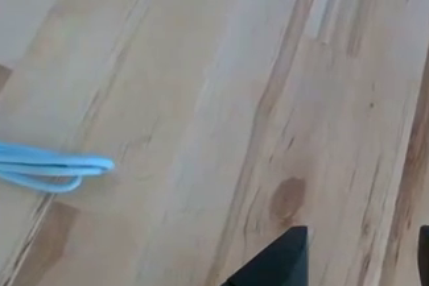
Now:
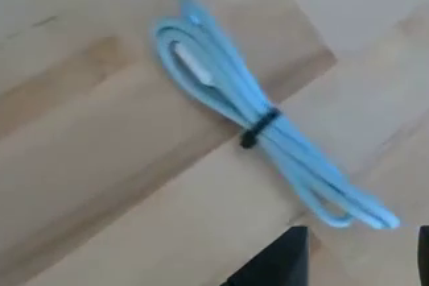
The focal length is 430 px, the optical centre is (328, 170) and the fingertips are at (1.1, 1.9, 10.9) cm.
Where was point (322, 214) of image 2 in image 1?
[52, 187]
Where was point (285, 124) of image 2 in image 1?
out of view
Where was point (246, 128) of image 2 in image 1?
out of view
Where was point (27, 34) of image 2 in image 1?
out of view
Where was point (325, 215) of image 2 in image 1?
[55, 187]
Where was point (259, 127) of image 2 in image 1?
out of view
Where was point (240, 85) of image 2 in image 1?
out of view
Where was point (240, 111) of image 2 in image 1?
out of view
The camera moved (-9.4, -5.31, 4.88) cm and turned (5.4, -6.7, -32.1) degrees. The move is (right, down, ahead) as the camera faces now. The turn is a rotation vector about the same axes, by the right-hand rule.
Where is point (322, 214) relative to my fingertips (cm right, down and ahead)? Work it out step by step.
Match in image 1: (52, 187)
Lens distortion: small
Without the rotation = (52, 187) rotated by (-5.4, 6.7, 32.1) degrees = (137, 97)
Shift in x = 137 - 322 = -185 px
Pixels from centre = 137 - 328 = -191 px
Depth = (focal length × move right - pixels from centre × move ahead) / shift = (430 × (-9.4) - (-191) × 4.88) / (-185) = (-4042 - (-932.08)) / (-185) = -3109.92 / (-185) = 16.8 cm
Right of the camera = (x - centre x) × depth / focal length = (322 - 328) × 16.8 / 430 = -0.2 cm
Down from the camera = (y - centre y) × depth / focal length = (214 - 170) × 16.8 / 430 = 1.7 cm
Offset = (right, down, depth) - fingertips = (-0.2, 1.7, 16.8) - (1.1, 1.9, 10.9) = (-1.3, -0.2, 5.9) cm
Between the fingers? no
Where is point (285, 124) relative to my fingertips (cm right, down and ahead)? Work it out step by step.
Match in image 1: out of view, so can't triangulate
Depth ≈ 15.9 cm
Right of the camera = (x - centre x) × depth / focal length = (285 - 328) × 15.9 / 430 = -1.6 cm
Down from the camera = (y - centre y) × depth / focal length = (124 - 170) × 15.9 / 430 = -1.7 cm
Offset = (right, down, depth) - fingertips = (-1.6, -1.7, 15.9) - (1.1, 1.9, 10.9) = (-2.7, -3.6, 5.0) cm
Between the fingers? no
